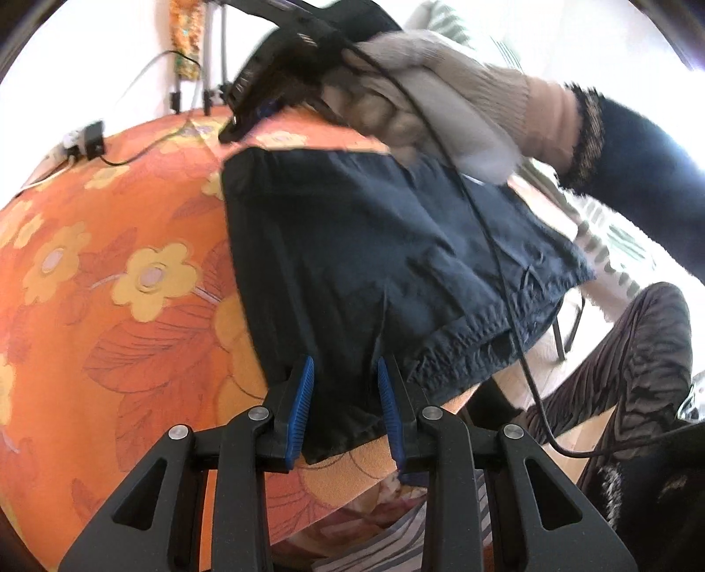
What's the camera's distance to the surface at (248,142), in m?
In camera coordinates, the surface at (248,142) has a depth of 0.310 meters.
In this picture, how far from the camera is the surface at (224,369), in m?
The surface at (224,369) is at a depth of 0.135 meters.
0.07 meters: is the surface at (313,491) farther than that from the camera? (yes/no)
Yes
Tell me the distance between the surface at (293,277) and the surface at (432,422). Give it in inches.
The vector from the surface at (293,277) to the surface at (432,422) has a length of 4.5 inches.
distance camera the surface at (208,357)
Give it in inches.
In camera coordinates, the surface at (208,357) has a depth of 5.4 inches.
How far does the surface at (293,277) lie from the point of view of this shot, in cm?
Along the camera's viewing axis, the surface at (293,277) is 15.9 centimeters out.
